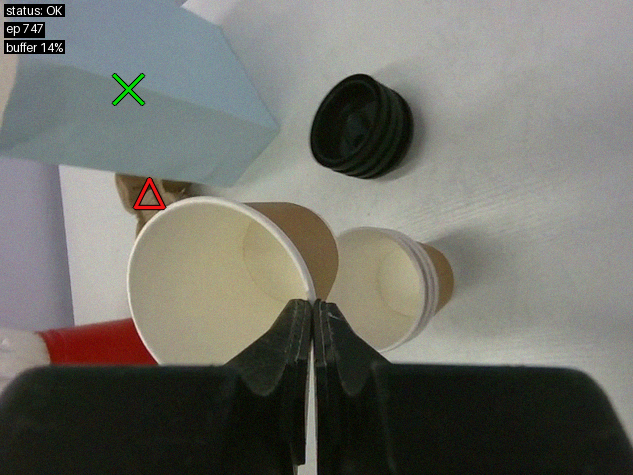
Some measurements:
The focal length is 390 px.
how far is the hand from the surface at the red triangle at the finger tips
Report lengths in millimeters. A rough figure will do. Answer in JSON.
{"answer_mm": 446}

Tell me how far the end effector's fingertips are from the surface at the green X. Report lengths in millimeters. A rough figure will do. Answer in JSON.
{"answer_mm": 277}

